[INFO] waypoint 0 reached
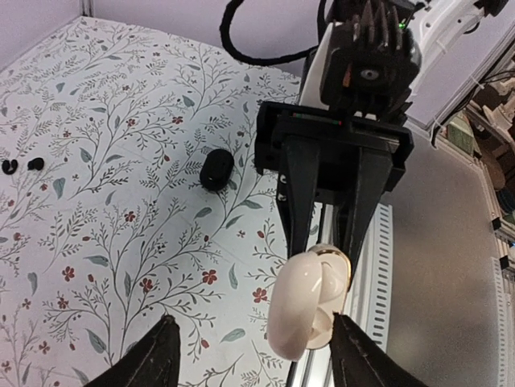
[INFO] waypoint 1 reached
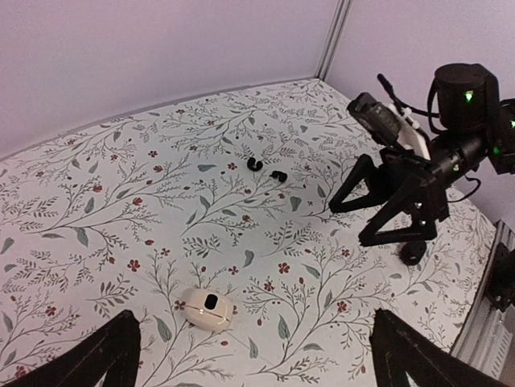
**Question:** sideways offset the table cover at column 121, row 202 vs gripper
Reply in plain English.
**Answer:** Lining my fingers up with the table cover at column 121, row 202 takes a sideways move of 20.1 cm to the left.

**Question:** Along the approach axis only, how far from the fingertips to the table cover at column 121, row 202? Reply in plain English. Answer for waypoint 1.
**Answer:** For the fingertips to be even with the table cover at column 121, row 202, the arm must advance 27.0 cm.

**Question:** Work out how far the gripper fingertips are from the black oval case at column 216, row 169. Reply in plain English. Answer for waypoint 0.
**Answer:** Distance from the claw tips to the black oval case at column 216, row 169 is estimated at 28.1 cm.

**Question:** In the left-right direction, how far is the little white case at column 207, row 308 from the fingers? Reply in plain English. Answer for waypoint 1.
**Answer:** Relative to the jaws, the side-to-side position of the little white case at column 207, row 308 is 5.3 cm to the left.

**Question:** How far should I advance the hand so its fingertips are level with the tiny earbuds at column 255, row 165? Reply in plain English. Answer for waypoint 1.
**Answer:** Depth-wise, along the approach, the tiny earbuds at column 255, row 165 lies in front of the fingers by 38.5 cm.

